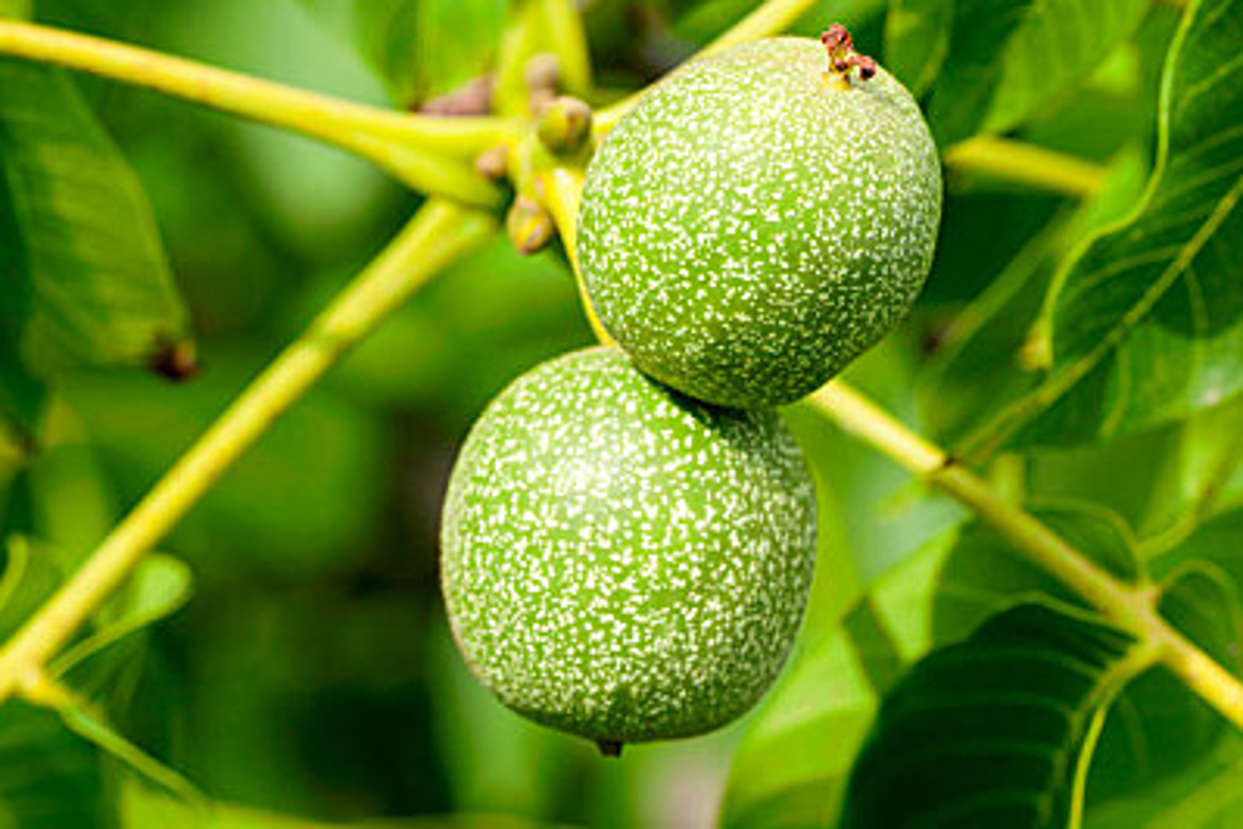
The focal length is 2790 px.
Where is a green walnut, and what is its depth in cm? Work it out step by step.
Position in the image: (624, 553)
Opposite edges: (506, 391), (742, 712)
Span in the image = √((742 − 506)² + (712 − 391)²) = 398 px
Actual span ≈ 4.3 cm
Depth = focal length × actual span ÷ span in the image = 2790 × 4.3 ÷ 398 = 30.1 cm
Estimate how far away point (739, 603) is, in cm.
30.3
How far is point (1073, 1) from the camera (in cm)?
34.2
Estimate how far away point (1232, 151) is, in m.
0.33
